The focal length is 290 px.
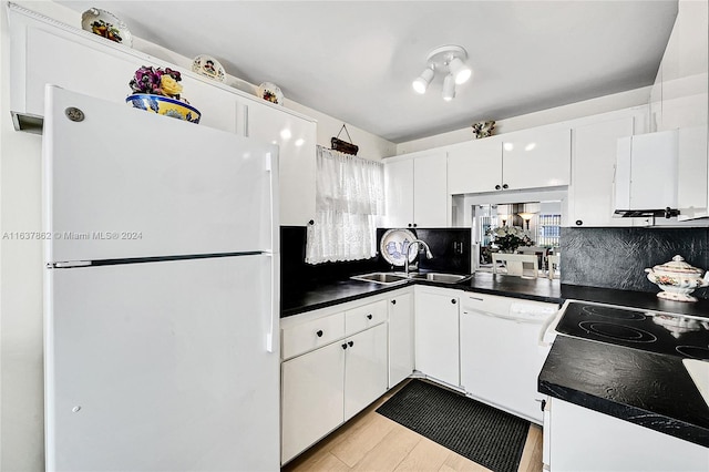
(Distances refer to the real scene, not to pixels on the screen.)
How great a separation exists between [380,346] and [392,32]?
201cm

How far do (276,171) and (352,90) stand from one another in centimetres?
117

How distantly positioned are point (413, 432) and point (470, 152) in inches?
87.9

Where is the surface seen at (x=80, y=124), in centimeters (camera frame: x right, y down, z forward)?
(-81, -33, 86)

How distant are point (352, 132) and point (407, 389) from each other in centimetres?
240

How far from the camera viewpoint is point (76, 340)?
86 cm

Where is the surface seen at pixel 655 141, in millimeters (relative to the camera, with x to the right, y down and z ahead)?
(1265, -398, 1225)

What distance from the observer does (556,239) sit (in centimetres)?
244

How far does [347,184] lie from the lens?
2.75 meters

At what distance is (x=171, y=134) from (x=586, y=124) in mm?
2518

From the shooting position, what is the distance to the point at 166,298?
1036mm

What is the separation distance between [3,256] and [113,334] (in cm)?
75

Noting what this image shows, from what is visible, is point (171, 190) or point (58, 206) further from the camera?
point (171, 190)

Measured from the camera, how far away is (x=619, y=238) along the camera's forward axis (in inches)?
83.4

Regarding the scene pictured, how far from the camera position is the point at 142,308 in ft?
3.21

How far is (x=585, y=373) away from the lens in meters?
0.86

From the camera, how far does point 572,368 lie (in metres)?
0.89

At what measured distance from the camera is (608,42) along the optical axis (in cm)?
159

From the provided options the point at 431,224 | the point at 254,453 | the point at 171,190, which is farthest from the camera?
the point at 431,224

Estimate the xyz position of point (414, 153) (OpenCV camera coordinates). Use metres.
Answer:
(0.60, -0.82, 2.91)

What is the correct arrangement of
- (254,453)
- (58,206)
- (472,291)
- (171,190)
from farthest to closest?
(472,291)
(254,453)
(171,190)
(58,206)

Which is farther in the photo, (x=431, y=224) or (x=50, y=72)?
(x=431, y=224)
